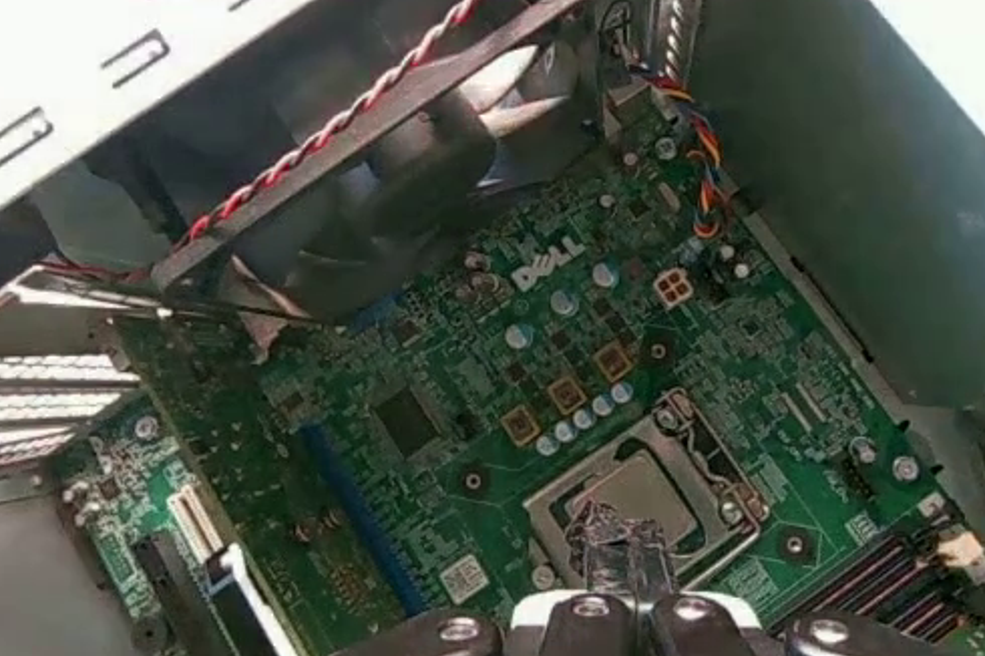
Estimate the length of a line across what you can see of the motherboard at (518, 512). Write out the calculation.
Real size ≈ 19.0 cm
Edges: (275, 609), (860, 377)
Size in the image = √((860 - 275)² + (609 - 377)²) = 629 px
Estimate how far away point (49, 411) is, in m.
0.243
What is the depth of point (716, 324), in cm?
27.4
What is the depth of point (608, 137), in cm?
28.0
